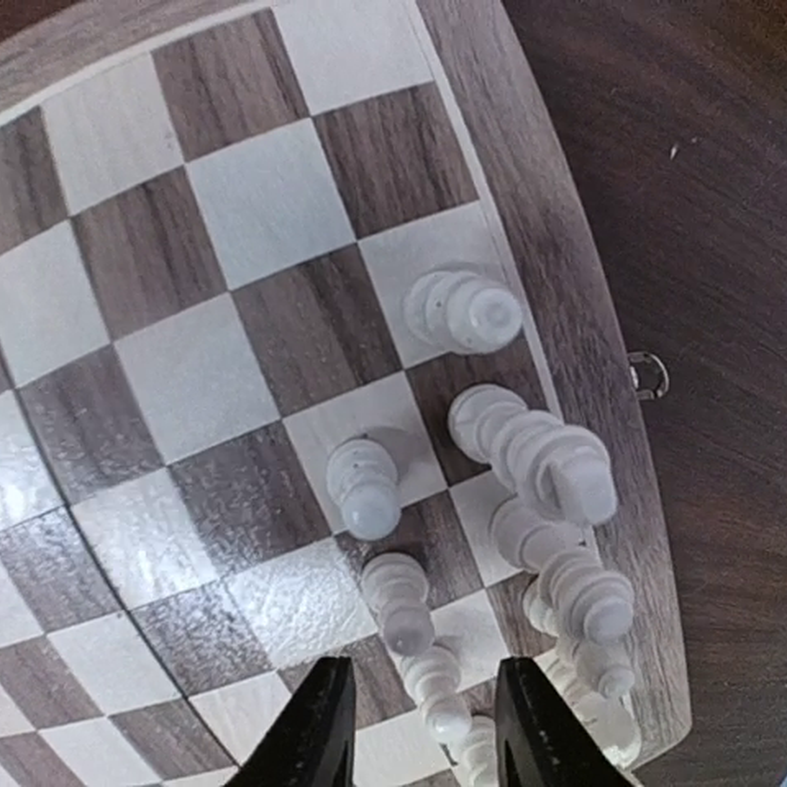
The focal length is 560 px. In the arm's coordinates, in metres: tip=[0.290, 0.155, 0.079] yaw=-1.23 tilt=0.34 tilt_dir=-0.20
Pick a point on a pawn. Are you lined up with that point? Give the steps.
Pawn: pixel (395, 586)
Spot straight below the gripper: (405, 623)
Error right in the picture ~ -0.001 m
Error up in the picture ~ 0.004 m
Picture right, in the arm's axes = (cos(yaw), sin(yaw)) = (cos(-1.23), sin(-1.23)) = (0.334, -0.942)
Picture up, in the arm's axes = (-sin(yaw), cos(yaw)) = (0.942, 0.334)
Move = error right * picture right + error up * picture up = -0.001 * (0.334, -0.942) + 0.004 * (0.942, 0.334) = (0.003, 0.002) m
New position = tip + move = (0.290, 0.155) + (0.003, 0.002) = (0.293, 0.157) m
Length of the move = sqrt(0.003**2 + 0.002**2) = 0.004 m
Lined up (within 0.02 m)? 0.004 < 0.02, so yes
